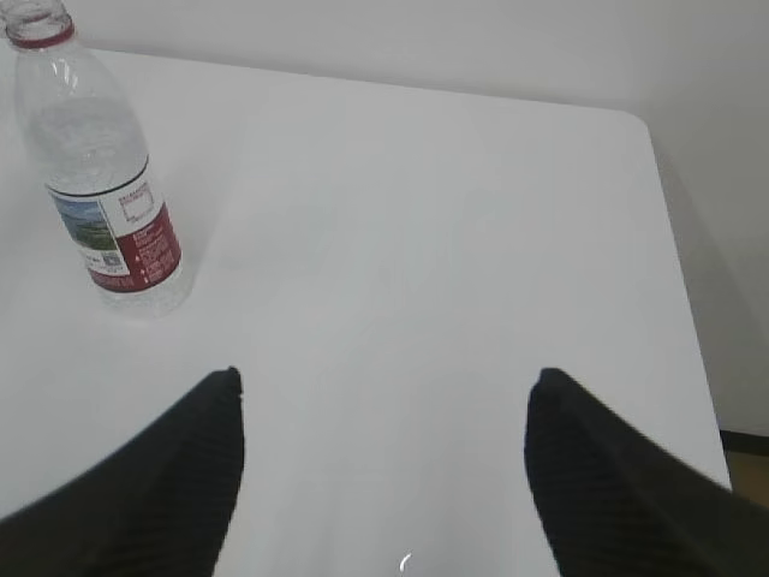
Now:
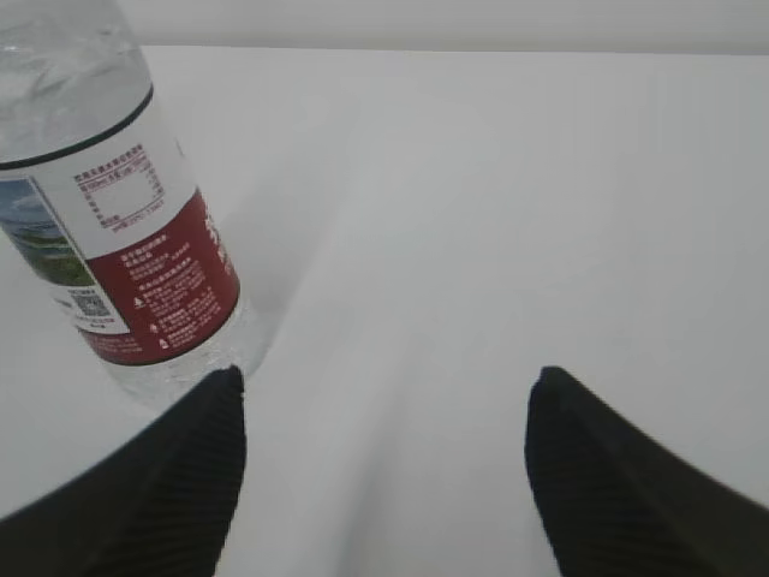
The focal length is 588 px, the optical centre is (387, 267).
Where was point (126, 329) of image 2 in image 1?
[128, 273]
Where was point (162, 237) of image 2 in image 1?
[152, 225]
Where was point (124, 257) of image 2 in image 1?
[134, 236]
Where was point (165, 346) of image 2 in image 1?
[146, 281]
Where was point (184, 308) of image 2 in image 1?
[158, 260]
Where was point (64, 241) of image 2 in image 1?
[106, 228]
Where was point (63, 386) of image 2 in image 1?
[62, 308]
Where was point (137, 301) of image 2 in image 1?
[137, 257]
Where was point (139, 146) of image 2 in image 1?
[146, 182]
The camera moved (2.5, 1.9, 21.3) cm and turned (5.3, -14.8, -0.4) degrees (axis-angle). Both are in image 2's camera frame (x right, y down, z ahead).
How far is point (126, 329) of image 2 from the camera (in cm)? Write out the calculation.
In image 1: (128, 273)
Lens distortion: small
Corrected for the turn = (128, 273) rotated by (-5.3, 14.8, 0.4) degrees = (293, 324)
Disparity in x = 293 - 126 = 167 px
Pixels from centre = 293 - 387 = -94 px
Depth = (focal length * move right - pixels from centre * move ahead) / disparity = (588 * 2.5 - (-94) * 21.3) / 167 = (1470 - (-2002.2)) / 167 = 3472.2 / 167 = 20.8 cm
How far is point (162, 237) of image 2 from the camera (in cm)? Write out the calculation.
In image 1: (152, 225)
Lens distortion: small
Corrected for the turn = (152, 225) rotated by (-5.3, 14.8, 0.4) degrees = (315, 280)
Disparity in x = 315 - 162 = 153 px
Pixels from centre = 315 - 387 = -72 px
Depth = (focal length * move right - pixels from centre * move ahead) / disparity = (588 * 2.5 - (-72) * 21.3) / 153 = (1470 - (-1533.6)) / 153 = 3003.6 / 153 = 19.6 cm
